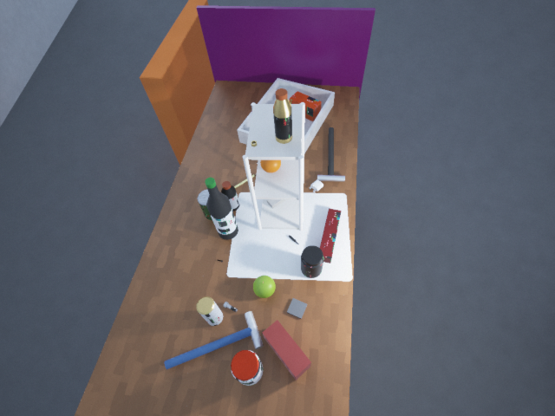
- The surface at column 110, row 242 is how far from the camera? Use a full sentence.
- The surface at column 110, row 242 sits 220 centimeters from the camera.
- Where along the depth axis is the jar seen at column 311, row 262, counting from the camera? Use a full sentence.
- Measured from the camera, the jar seen at column 311, row 262 is 101 centimeters away.
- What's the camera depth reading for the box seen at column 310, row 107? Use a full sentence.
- The depth of the box seen at column 310, row 107 is 147 centimeters.
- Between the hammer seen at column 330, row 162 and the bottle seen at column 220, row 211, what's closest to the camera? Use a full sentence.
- In the depth comparison of the hammer seen at column 330, row 162 and the bottle seen at column 220, row 211, the closer one is the bottle.
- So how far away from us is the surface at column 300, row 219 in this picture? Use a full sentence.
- The distance between the lens and the surface at column 300, row 219 is 114 centimeters.
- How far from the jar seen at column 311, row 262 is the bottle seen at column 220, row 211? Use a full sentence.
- The bottle seen at column 220, row 211 and the jar seen at column 311, row 262 sit about 33 centimeters from each other.
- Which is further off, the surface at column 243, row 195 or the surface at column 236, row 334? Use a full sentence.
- Between the surface at column 243, row 195 and the surface at column 236, row 334, the object deeper in the scene is the surface at column 243, row 195.
